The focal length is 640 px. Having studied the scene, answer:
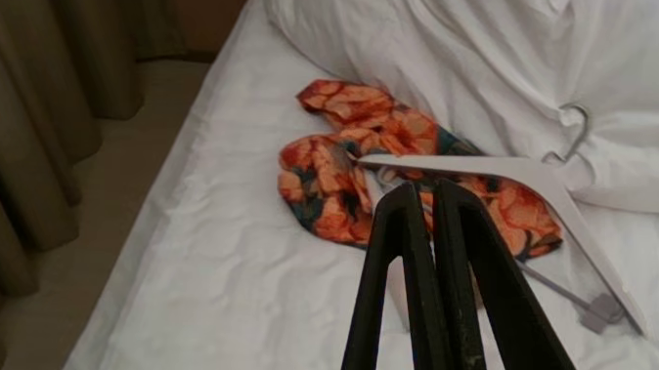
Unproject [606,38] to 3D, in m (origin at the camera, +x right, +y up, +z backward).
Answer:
(0.362, 0.191, -0.816)

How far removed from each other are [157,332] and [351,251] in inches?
10.50

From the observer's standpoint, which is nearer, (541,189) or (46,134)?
(541,189)

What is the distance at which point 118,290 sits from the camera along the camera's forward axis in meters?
0.79

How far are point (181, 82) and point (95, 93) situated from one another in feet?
1.38

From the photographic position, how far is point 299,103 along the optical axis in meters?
1.05

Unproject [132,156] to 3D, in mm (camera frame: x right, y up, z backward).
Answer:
(-583, 80, -1919)

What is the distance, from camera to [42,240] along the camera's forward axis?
1568 mm

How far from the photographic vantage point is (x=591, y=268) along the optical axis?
2.703 ft

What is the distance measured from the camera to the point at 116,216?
174.4 centimetres

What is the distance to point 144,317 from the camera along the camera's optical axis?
756mm

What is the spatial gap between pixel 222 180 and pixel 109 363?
32.0 cm

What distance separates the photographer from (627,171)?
0.83 meters

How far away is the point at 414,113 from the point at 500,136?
0.447 feet

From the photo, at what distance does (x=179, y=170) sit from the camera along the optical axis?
0.96m

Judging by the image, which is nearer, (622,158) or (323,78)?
(622,158)

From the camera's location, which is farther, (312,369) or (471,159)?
(471,159)

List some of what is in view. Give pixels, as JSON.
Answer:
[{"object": "thicker white hanger", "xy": [549, 181]}]
